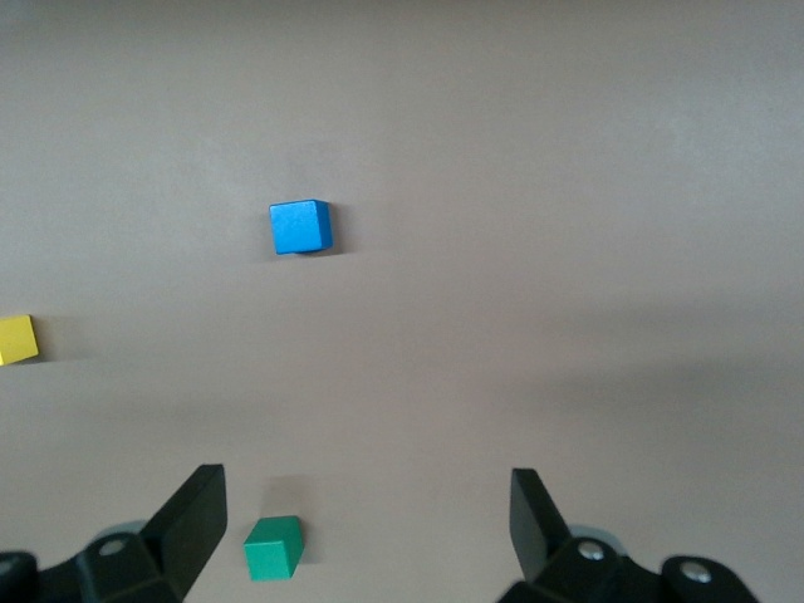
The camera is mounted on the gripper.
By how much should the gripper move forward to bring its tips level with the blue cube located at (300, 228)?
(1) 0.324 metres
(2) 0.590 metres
(1)
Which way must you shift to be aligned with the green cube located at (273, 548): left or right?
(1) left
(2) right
(1)
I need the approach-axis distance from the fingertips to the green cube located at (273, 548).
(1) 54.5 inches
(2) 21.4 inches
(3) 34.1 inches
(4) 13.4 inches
(4)
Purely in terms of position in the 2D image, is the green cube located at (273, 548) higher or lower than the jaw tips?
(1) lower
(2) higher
(1)
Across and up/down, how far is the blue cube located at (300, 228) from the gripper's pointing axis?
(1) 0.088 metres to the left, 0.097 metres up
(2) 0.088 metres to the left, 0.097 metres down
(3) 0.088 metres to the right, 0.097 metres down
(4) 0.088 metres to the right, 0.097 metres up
(1)
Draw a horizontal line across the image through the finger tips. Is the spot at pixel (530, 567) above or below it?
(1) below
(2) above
(1)
